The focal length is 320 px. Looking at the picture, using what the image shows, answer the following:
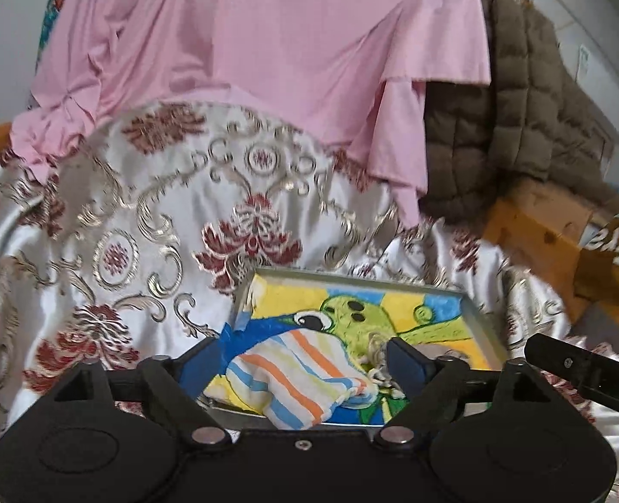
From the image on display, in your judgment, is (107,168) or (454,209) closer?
(107,168)

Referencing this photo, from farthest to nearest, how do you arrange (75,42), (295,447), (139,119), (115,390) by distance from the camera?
1. (75,42)
2. (139,119)
3. (115,390)
4. (295,447)

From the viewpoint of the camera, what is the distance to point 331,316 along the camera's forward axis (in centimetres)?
45.1

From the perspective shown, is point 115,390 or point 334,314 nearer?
point 115,390

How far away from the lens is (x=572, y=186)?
0.56m

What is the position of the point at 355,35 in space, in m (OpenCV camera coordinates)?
(0.142, -0.660, 0.813)

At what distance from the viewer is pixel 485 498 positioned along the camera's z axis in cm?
3.6

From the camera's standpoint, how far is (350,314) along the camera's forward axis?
45.9 cm

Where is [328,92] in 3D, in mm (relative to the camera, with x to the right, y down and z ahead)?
(58, -467, 864)

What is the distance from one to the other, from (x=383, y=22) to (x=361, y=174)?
0.57 metres

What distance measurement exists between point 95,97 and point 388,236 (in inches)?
31.87

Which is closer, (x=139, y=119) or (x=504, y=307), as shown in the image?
(x=504, y=307)

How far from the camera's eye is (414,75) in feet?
2.04

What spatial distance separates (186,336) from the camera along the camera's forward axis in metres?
0.36

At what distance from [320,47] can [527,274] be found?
80.5 centimetres

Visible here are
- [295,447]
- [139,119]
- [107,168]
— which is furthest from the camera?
[139,119]

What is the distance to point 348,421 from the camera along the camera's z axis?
0.893ft

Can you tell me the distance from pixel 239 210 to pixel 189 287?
14.5cm

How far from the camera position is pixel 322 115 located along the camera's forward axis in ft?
2.87

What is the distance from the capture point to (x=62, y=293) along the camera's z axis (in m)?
0.31

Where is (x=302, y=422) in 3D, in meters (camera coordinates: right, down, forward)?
(-0.005, 0.141, 0.240)

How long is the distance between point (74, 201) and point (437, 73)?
2.490 ft

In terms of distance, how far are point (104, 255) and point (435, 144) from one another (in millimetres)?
709
